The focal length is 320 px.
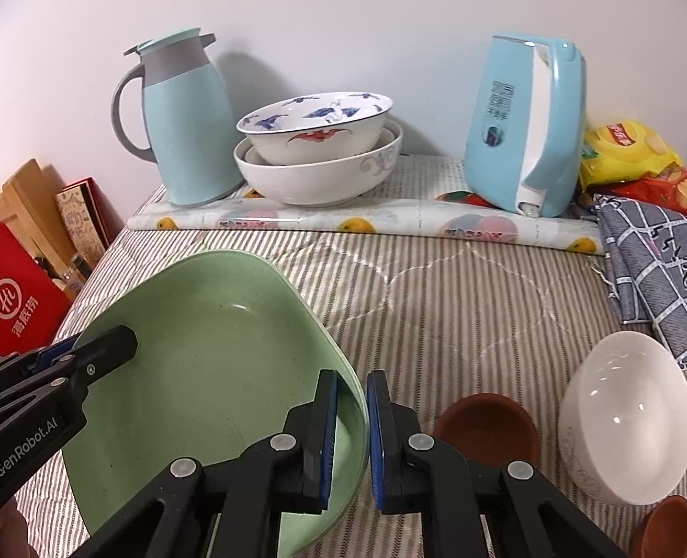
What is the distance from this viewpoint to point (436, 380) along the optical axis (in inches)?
8.65

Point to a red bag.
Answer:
[6, 303]

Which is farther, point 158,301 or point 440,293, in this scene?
point 440,293

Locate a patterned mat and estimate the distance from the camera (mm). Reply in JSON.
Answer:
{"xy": [398, 219], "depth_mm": 310}

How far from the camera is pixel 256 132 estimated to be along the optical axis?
11.15 inches

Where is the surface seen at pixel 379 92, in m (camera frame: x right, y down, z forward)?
(0.047, -0.261, 0.393)

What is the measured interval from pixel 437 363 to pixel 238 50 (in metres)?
0.474

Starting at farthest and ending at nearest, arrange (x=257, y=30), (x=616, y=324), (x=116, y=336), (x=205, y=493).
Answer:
1. (x=257, y=30)
2. (x=616, y=324)
3. (x=116, y=336)
4. (x=205, y=493)

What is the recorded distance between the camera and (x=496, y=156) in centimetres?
29.6

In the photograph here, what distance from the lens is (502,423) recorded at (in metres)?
0.173

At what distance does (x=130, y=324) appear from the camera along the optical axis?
145 millimetres

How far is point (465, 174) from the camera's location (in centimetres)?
36.3

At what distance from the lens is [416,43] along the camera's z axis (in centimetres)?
33.0

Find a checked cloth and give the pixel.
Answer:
[680, 276]

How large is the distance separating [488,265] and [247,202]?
0.925 ft

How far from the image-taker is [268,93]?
1.350 ft

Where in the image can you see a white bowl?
(628, 418)

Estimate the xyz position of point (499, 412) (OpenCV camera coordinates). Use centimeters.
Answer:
(9.9, 8.4, 17.4)

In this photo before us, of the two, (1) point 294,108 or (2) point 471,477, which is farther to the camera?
(1) point 294,108

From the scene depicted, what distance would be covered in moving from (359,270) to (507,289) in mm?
139

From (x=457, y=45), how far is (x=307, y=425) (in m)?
0.449

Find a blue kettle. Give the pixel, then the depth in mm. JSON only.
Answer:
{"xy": [529, 125], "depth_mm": 251}
